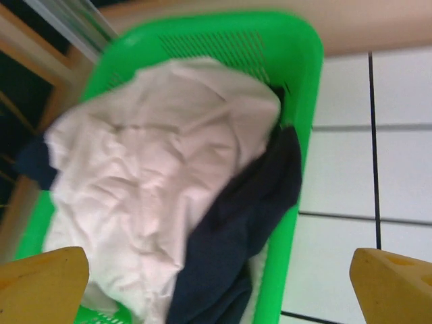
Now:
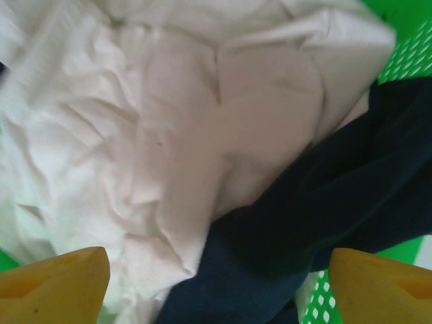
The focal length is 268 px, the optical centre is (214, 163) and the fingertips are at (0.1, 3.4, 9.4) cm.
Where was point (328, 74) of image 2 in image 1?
[240, 134]
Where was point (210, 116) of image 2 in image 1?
[179, 173]
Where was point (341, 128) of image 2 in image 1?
[248, 165]
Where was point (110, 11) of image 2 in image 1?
[113, 122]
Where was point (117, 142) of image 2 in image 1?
[127, 200]
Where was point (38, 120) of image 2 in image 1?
[79, 198]
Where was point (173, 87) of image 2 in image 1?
[155, 161]
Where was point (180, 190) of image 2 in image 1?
[168, 220]
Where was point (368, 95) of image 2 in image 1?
[266, 141]
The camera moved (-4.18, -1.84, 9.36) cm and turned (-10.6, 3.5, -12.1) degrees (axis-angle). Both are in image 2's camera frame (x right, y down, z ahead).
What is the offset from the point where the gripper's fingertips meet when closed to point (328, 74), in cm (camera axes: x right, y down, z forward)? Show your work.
Same point in image 1: (240, 134)
Lens distortion: small
Without the rotation = (240, 134) rotated by (10.6, -3.5, 12.1) degrees = (235, 88)
Parallax in x = 235 − 328 = -93 px
Pixels from centre = 235 − 214 = 21 px
Depth = (focal length × move right − pixels from centre × move ahead) ÷ parallax = (268 × (-4.18) − 21 × 9.36) ÷ (-93) = (-1120.24 − 196.56) ÷ (-93) = -1316.8 ÷ (-93) = 14.2 cm
Right of the camera = (x − centre x) × depth ÷ focal length = (328 − 214) × 14.2 ÷ 268 = 6.0 cm
Down from the camera = (y − centre y) × depth ÷ focal length = (74 − 163) × 14.2 ÷ 268 = -4.7 cm
Offset = (right, down, depth) − fingertips = (6.0, -4.7, 14.2) − (0.1, 3.4, 9.4) = (5.9, -8.1, 4.8) cm
Would closing now pinch that exact spot? no
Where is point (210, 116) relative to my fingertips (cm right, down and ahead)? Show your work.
Same point in image 1: (179, 173)
Lens distortion: small
Without the rotation = (179, 173) rotated by (10.6, -3.5, 12.1) degrees = (166, 114)
Parallax in x = 166 − 210 = -44 px
Pixels from centre = 166 − 214 = -48 px
Depth = (focal length × move right − pixels from centre × move ahead) ÷ parallax = (268 × (-4.18) − (-48) × 9.36) ÷ (-44) = (-1120.24 − (-449.28)) ÷ (-44) = -670.96 ÷ (-44) = 15.2 cm
Right of the camera = (x − centre x) × depth ÷ focal length = (210 − 214) × 15.2 ÷ 268 = -0.2 cm
Down from the camera = (y − centre y) × depth ÷ focal length = (116 − 163) × 15.2 ÷ 268 = -2.7 cm
Offset = (right, down, depth) − fingertips = (-0.2, -2.7, 15.2) − (0.1, 3.4, 9.4) = (-0.3, -6.1, 5.8) cm
Would closing now pinch that exact spot? no
